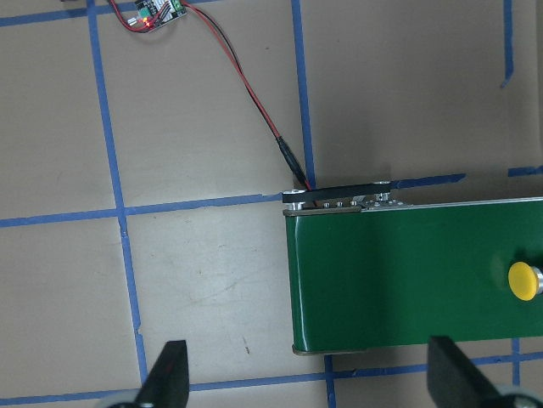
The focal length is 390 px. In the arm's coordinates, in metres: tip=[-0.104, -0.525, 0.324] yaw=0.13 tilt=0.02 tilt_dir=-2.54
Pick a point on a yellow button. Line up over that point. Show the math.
Yellow button: pixel (523, 278)
Spot straight below the gripper: (289, 231)
Offset right in the image: about 0.242 m
Offset up in the image: about -0.049 m
Image right, in the arm's axes = (cos(yaw), sin(yaw)) = (cos(0.13), sin(0.13)) = (0.992, 0.130)
Image up, in the arm's axes = (-sin(yaw), cos(yaw)) = (-0.130, 0.992)
Move = offset right * image right + offset up * image up = 0.242 * (0.992, 0.130) + (-0.049) * (-0.130, 0.992) = (0.246, -0.017) m
Target = tip + move = (-0.104, -0.525) + (0.246, -0.017) = (0.142, -0.542) m
Distance to move = sqrt(0.246^2 + (-0.017)^2) = 0.247 m
Already lined up (within 0.02 m)? 0.247 >= 0.02, so no
